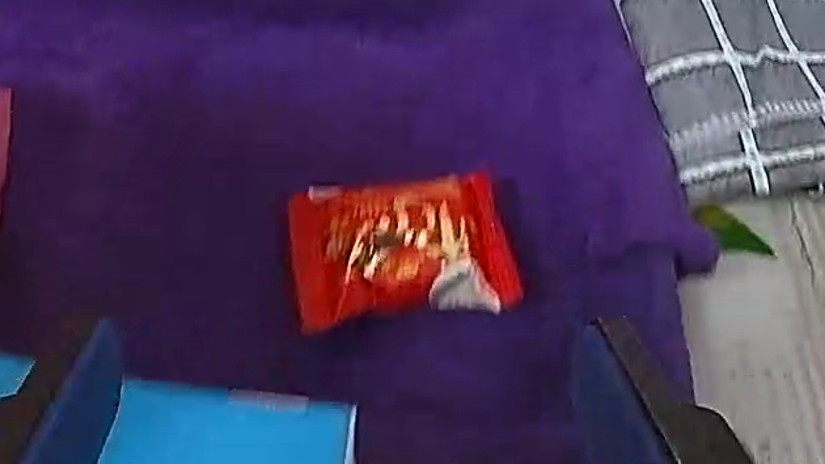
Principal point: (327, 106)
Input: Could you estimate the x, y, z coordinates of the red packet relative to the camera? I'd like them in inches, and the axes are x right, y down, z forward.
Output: (0.7, 1.6, 9.9)
